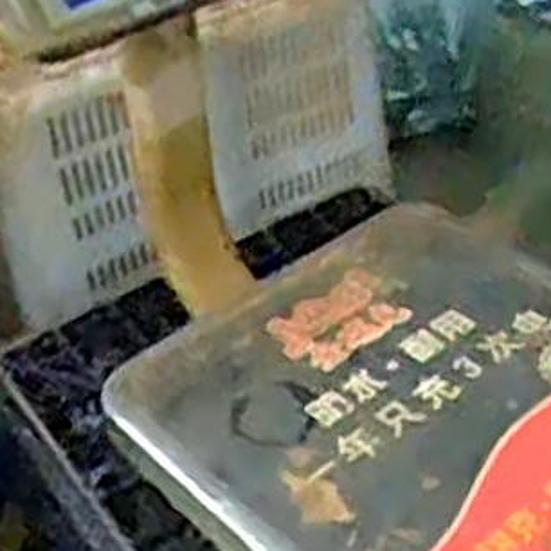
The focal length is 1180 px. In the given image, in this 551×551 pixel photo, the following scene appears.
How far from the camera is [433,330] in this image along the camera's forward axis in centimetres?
79.4

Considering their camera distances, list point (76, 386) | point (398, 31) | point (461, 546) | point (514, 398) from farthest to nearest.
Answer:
point (398, 31) → point (76, 386) → point (514, 398) → point (461, 546)

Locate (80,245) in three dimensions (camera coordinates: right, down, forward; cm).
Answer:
(-17.4, -2.7, 108.1)

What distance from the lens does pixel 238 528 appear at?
68.6 cm

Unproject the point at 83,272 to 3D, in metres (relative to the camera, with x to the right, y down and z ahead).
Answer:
(-0.172, -0.003, 1.092)

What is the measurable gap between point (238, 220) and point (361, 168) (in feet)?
0.445

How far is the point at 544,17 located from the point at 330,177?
2.090 ft

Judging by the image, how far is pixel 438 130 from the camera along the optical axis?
5.350ft

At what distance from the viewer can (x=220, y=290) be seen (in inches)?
34.38

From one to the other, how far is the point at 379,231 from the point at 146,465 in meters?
0.258

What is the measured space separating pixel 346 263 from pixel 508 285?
0.122 meters

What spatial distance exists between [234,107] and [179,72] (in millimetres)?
312

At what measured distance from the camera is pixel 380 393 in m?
0.751

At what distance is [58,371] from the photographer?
0.939 metres

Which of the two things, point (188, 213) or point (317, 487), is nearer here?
point (317, 487)

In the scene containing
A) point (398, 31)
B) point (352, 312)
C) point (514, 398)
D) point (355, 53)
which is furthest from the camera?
point (398, 31)

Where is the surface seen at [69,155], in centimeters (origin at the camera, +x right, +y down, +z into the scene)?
(-17.6, -10.3, 103.2)

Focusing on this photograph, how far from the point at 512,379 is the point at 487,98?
0.950 metres

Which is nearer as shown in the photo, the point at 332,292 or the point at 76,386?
the point at 332,292

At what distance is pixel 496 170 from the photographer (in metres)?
1.689

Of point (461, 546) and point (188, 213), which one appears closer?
point (461, 546)

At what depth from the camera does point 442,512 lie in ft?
2.211

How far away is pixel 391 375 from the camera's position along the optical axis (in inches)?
30.02
